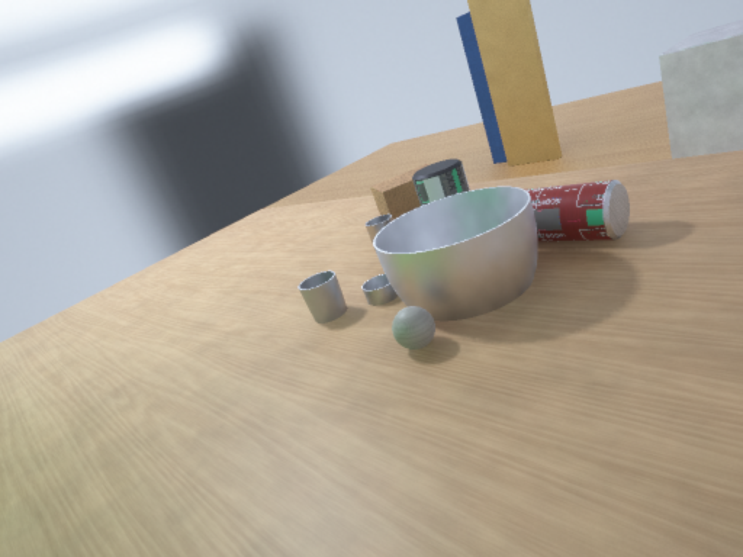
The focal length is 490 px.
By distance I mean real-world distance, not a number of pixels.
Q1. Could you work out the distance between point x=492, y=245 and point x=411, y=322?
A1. around 4.2 inches

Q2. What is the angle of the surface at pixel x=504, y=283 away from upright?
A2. around 14°

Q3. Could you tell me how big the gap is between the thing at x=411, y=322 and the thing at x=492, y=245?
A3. around 0.6 inches

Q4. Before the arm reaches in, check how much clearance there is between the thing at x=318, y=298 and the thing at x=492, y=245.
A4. around 2.9 inches

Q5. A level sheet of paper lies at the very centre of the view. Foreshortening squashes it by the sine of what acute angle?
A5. around 21°

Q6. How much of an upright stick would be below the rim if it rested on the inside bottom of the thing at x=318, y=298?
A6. around 1.7 inches

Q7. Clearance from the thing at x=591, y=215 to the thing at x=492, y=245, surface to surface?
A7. around 0.4 inches

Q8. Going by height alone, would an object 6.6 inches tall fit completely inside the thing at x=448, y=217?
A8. nope

